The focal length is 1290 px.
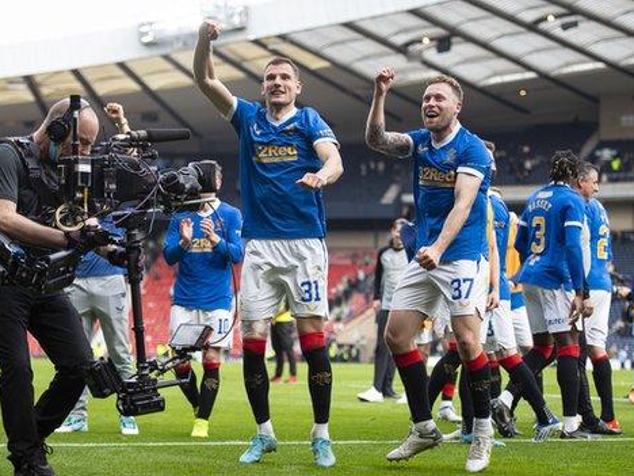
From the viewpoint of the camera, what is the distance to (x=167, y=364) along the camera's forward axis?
6.84 meters

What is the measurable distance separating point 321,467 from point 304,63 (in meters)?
37.6

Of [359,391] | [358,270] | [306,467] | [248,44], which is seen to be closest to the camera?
[306,467]

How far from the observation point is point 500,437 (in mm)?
10492

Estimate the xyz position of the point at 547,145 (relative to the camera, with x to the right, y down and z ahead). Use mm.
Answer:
(9205, -3671, 51611)

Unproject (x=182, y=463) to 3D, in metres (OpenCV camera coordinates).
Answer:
(-0.84, 1.40, 8.06)

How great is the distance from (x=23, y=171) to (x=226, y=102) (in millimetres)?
1962

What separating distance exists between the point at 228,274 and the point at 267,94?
325cm

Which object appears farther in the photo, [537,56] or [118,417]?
[537,56]

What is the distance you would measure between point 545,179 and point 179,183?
142 ft

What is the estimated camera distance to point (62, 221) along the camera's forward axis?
6716mm

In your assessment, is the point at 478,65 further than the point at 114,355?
Yes

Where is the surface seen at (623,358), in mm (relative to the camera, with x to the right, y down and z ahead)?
(8293, 3259, 35013)

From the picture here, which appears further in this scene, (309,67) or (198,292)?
(309,67)

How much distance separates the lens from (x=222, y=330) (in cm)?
1163

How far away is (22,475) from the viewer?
6.81m

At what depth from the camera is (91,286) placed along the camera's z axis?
10.9m

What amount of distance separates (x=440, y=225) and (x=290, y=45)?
34.4 meters

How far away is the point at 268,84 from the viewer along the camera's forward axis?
27.5ft

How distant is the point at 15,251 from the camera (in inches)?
258

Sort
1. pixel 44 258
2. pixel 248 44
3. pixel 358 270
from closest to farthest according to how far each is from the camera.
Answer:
pixel 44 258, pixel 248 44, pixel 358 270

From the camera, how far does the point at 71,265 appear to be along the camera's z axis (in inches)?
262

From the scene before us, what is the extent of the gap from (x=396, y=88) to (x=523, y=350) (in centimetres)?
3537
